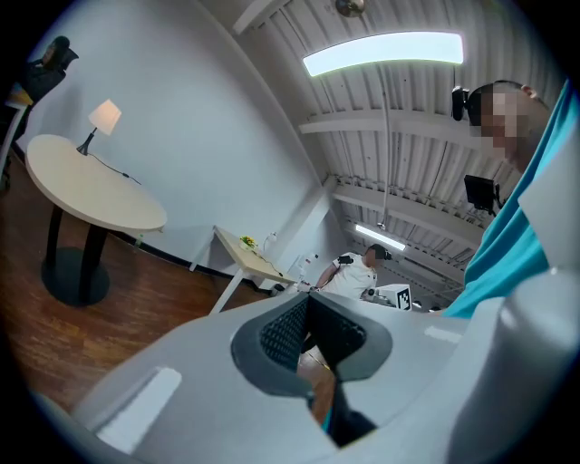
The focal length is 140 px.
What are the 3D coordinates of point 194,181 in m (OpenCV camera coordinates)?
(-1.164, -0.583, 1.401)

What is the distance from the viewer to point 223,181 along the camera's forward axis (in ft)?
5.368

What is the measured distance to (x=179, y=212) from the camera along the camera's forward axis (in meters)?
1.374

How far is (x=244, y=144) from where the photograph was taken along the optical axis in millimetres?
1643

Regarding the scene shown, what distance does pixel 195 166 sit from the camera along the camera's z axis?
1.349 meters

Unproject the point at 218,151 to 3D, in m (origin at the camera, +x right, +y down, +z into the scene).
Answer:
(-0.910, -0.989, 1.475)

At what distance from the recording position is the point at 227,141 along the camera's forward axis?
58.59 inches

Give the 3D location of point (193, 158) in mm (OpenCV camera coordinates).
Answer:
(-1148, -848, 1303)

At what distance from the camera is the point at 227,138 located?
1477 millimetres

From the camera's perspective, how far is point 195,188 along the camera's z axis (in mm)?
1431

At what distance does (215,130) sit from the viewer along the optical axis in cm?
133.5

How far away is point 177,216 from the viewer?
1359 millimetres
